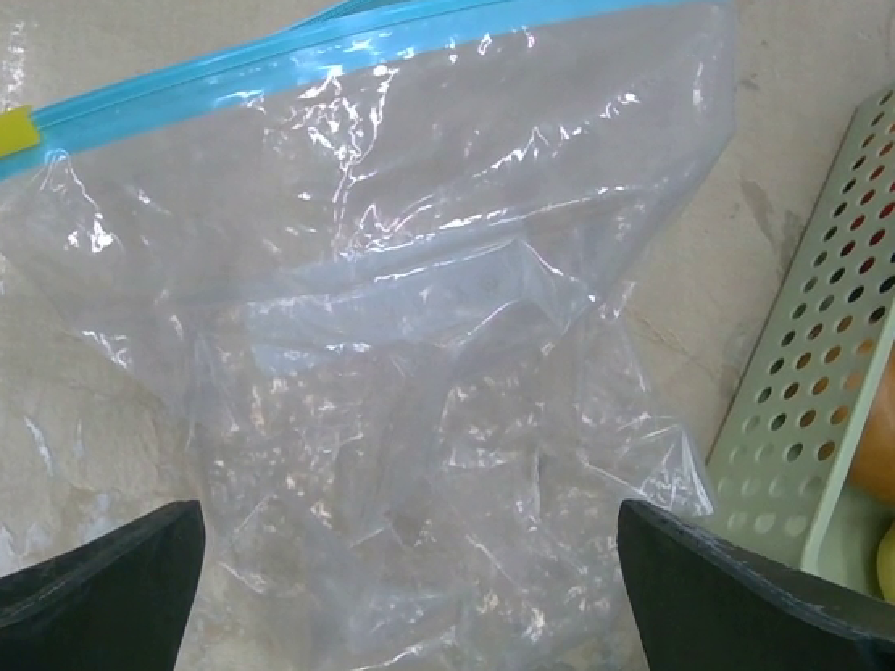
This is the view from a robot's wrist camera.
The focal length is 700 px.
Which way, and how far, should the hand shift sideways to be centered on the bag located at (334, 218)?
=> left: 0.021 m
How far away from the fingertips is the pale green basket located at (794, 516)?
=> 0.166 m
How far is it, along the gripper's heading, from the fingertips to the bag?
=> 0.085 m
